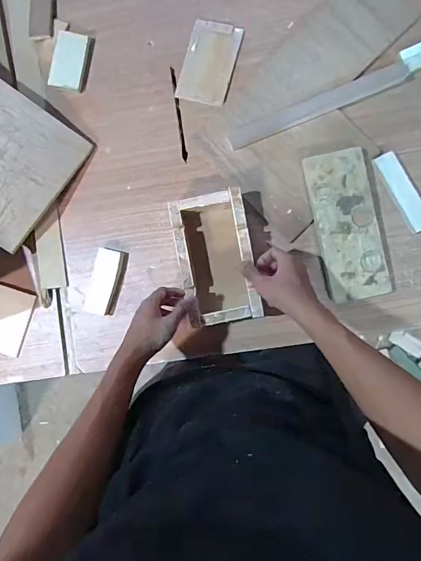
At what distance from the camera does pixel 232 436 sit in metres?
0.37

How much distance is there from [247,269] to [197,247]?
0.396 feet

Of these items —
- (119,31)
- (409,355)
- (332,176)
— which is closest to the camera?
(332,176)

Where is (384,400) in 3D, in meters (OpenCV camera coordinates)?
(0.181, 0.125, 0.397)

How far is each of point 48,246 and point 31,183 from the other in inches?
4.32

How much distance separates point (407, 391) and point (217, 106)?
1.726ft

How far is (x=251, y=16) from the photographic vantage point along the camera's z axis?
652 millimetres

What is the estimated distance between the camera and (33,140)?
0.65 metres

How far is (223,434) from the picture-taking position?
14.74 inches

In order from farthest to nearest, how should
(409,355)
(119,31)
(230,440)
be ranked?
(409,355) → (119,31) → (230,440)

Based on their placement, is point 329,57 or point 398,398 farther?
point 329,57

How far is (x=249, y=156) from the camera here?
25.25 inches

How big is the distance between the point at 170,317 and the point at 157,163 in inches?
11.18

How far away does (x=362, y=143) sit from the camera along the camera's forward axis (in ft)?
2.05

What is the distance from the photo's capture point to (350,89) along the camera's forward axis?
628 millimetres

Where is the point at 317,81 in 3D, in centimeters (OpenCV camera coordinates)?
(17.7, -32.8, 62.9)

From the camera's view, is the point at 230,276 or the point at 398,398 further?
the point at 230,276

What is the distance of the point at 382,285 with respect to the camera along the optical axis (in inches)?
23.99

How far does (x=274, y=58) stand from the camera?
0.65 metres

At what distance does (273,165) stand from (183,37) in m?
0.28

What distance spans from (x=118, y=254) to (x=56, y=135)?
0.23 meters

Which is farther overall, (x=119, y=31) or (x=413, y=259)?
(x=119, y=31)

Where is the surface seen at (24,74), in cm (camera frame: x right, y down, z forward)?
(-33.2, -36.9, 68.3)
